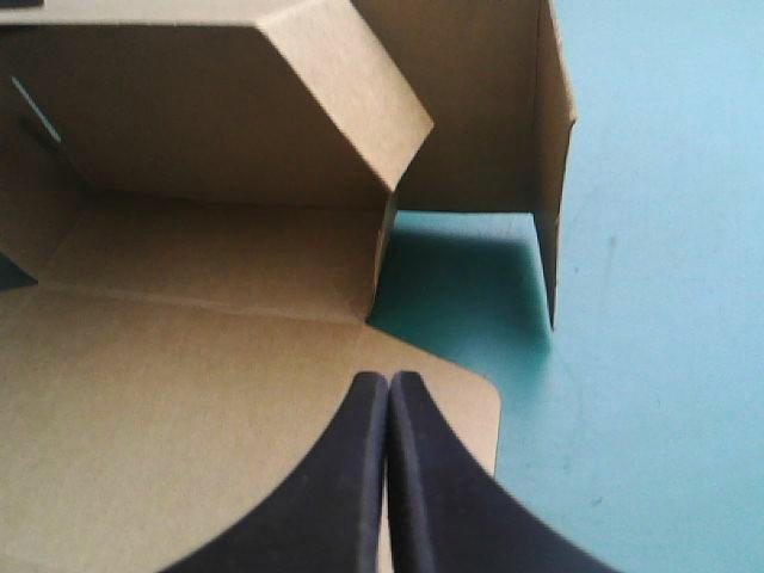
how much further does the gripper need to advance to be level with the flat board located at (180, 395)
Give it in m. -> 0.232 m
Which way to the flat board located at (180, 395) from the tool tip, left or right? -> left
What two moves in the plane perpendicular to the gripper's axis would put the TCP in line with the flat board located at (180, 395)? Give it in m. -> left by 0.134 m / down by 0.150 m
